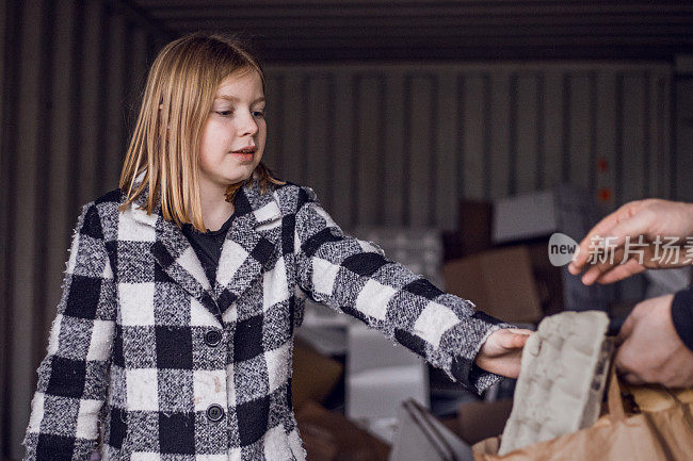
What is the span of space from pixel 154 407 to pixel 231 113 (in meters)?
0.62

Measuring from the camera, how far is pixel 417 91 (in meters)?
4.67

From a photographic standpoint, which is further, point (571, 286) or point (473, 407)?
point (571, 286)

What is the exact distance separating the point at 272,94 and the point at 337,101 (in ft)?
1.50

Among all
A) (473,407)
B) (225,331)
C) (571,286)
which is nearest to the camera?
(225,331)

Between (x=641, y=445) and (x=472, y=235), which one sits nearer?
(x=641, y=445)

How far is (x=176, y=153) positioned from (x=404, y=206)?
3342mm

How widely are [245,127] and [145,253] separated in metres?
0.33

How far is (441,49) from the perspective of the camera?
14.1 feet

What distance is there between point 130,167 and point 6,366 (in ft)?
5.65

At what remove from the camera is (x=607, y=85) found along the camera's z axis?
453 centimetres

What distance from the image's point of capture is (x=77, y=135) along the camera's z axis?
3259 mm

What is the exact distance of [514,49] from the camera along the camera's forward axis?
4.25 meters

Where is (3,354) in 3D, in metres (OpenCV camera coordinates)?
(-1.36, 0.49, 2.72)

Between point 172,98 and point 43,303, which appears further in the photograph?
point 43,303

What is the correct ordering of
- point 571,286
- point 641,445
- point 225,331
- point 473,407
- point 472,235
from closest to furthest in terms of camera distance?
point 641,445
point 225,331
point 473,407
point 571,286
point 472,235

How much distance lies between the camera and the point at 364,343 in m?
3.76

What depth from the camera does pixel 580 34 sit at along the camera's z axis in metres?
3.98

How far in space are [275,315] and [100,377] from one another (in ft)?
1.23

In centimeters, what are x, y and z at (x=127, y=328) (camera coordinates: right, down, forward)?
(-43, 19, 134)

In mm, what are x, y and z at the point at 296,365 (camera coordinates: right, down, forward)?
(-252, 690, 3467)

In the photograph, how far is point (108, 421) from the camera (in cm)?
140

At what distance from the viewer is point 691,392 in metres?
1.00
